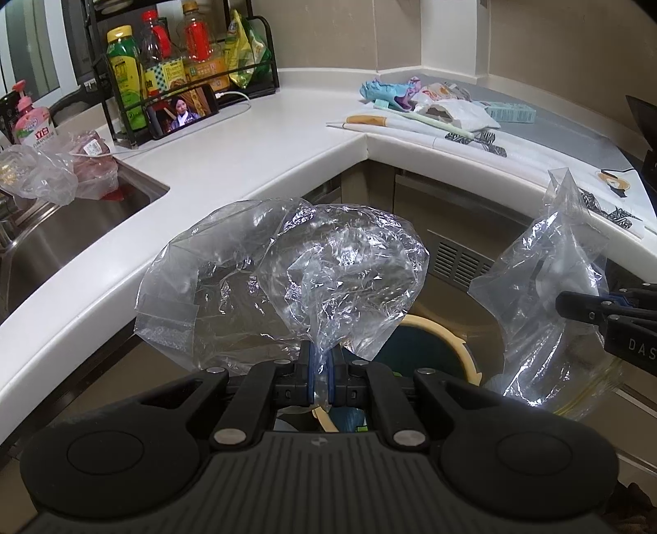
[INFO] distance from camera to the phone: 0.51 m
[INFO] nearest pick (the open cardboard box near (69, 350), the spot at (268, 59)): open cardboard box not found
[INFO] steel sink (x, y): (61, 229)
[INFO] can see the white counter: yes
